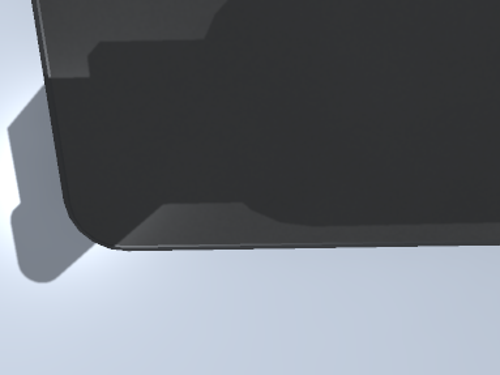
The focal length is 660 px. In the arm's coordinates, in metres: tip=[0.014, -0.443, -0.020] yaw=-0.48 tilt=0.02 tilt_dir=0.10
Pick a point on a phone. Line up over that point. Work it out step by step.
Phone: at (396, 37)
Going straight down, the gripper lands at: (294, 264)
Gap right in the picture ≈ 0.018 m
Gap up in the picture ≈ 0.046 m
Picture right, in the arm's axes = (cos(yaw), sin(yaw)) = (cos(-0.48), sin(-0.48)) = (0.887, -0.462)
Picture up, in the arm's axes = (-sin(yaw), cos(yaw)) = (0.462, 0.887)
Move = gap right × picture right + gap up × picture up = 0.018 × (0.887, -0.462) + 0.046 × (0.462, 0.887) = (0.037, 0.032) m
Target = tip + move = (0.014, -0.443) + (0.037, 0.032) = (0.051, -0.411) m
Length of the move = √(0.037² + 0.032²) = 0.049 m
Lined up before moving (within 0.02 m)? 0.049 ≥ 0.02, so no
